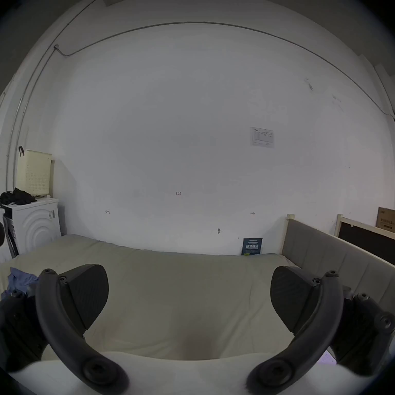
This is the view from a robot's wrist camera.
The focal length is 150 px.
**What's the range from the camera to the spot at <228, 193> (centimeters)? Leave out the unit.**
113.8

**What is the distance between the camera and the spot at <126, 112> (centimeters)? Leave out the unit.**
107.5

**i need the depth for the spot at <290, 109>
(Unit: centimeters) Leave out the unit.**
105.7

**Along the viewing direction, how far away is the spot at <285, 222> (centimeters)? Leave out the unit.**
114.3

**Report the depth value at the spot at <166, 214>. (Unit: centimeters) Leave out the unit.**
115.1

